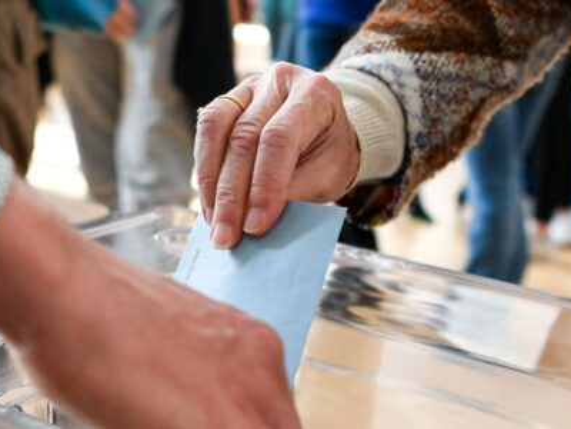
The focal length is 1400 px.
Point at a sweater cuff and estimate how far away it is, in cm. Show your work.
Pixel: (373, 123)
Edge pixels: (354, 70), (390, 176)
Apparent size = √((390 − 354)² + (176 − 70)²) = 112 px
Physical size ≈ 7.5 cm
Depth = focal length × physical size / apparent size = 1400 × 7.5 / 112 = 93.8 cm
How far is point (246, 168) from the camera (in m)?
0.866
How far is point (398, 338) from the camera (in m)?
0.926
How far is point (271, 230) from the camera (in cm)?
85.6
